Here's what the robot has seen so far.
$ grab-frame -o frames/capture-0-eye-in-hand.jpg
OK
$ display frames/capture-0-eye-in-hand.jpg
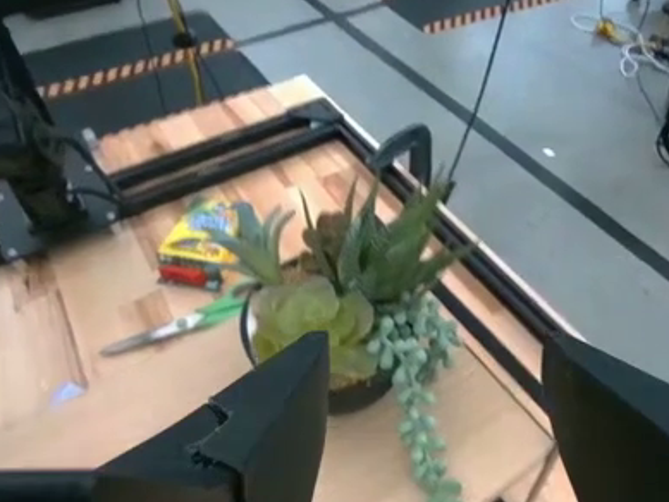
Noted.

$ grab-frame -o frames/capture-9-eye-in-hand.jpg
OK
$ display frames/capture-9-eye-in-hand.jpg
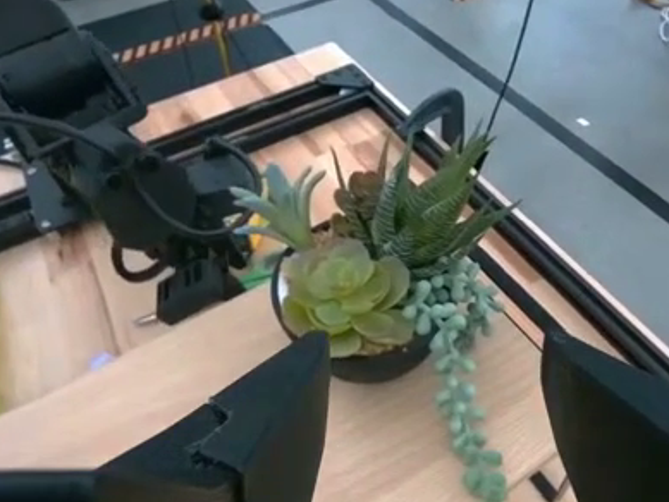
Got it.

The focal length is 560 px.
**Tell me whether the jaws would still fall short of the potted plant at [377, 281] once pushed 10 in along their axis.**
no

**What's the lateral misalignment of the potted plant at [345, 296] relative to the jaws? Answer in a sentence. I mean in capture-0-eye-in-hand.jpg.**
I need to move sideways to line up with the potted plant at [345, 296], and the move is 1.4 in to the left.

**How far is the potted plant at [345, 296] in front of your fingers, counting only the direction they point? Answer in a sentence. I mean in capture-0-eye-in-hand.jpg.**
The along-axis distance from the fingertips to the potted plant at [345, 296] works out to 7.4 in.

